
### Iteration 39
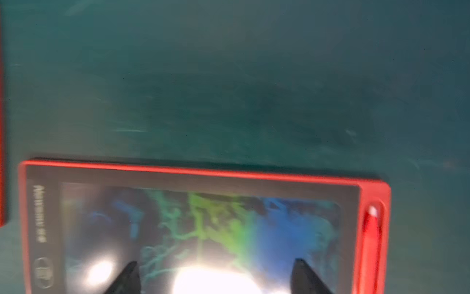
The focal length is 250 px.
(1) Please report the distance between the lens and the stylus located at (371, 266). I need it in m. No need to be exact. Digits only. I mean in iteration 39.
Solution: 0.15
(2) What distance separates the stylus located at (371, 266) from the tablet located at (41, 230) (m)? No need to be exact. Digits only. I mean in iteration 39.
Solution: 0.21

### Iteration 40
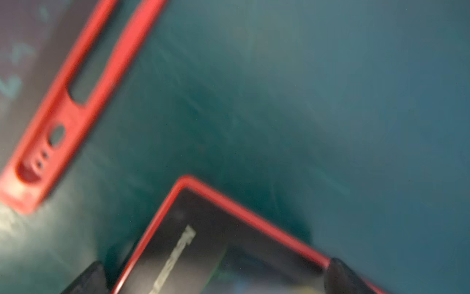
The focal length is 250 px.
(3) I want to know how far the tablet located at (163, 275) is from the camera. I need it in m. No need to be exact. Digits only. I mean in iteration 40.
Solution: 0.09
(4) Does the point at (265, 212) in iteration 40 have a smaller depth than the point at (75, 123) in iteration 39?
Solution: yes

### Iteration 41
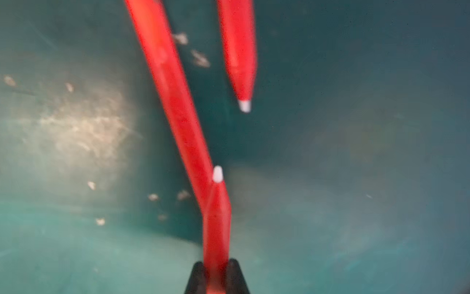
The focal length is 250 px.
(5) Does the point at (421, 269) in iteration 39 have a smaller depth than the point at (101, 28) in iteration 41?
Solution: no
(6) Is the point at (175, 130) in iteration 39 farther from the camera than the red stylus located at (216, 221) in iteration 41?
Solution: yes
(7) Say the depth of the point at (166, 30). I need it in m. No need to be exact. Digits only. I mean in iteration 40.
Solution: 0.08
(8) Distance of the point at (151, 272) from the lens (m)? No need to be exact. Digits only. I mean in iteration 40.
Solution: 0.09
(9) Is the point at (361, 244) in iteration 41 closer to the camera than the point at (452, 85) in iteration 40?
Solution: no
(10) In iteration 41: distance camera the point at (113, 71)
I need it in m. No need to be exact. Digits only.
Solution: 0.07
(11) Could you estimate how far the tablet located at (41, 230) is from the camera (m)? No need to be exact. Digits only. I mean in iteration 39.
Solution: 0.16
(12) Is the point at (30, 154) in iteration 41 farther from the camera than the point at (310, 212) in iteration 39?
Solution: no
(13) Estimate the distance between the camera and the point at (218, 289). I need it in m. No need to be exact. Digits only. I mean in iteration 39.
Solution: 0.16
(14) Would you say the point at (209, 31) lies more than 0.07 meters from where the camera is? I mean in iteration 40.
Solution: yes
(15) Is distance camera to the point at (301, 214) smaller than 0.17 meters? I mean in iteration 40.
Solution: yes
